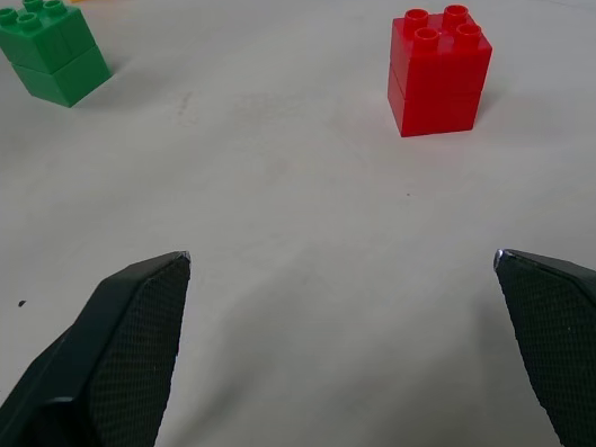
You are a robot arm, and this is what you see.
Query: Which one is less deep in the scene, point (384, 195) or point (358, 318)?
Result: point (358, 318)
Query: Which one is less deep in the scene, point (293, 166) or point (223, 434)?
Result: point (223, 434)
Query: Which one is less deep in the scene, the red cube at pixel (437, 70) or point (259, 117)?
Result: the red cube at pixel (437, 70)
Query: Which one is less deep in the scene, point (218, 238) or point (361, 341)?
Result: point (361, 341)
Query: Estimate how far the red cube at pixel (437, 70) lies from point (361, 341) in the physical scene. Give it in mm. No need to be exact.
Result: 99 mm
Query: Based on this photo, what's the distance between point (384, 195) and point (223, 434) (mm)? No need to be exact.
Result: 90 mm
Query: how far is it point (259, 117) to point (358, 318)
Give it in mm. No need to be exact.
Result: 100 mm
